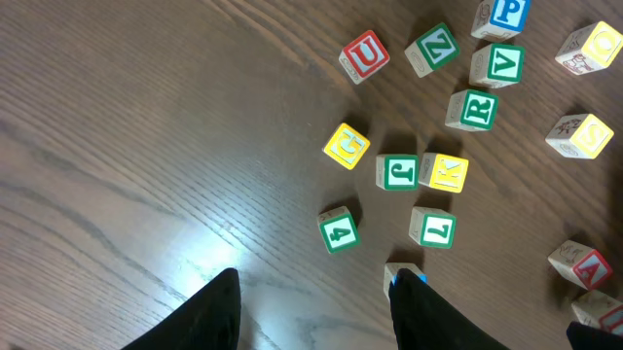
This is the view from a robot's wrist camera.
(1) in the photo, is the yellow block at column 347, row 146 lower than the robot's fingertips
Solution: No.
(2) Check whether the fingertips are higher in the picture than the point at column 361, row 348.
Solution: Yes.
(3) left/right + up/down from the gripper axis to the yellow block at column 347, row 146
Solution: Go 0.028 meters right and 0.023 meters down.
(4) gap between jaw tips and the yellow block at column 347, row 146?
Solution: About 0.185 meters from the yellow block at column 347, row 146.
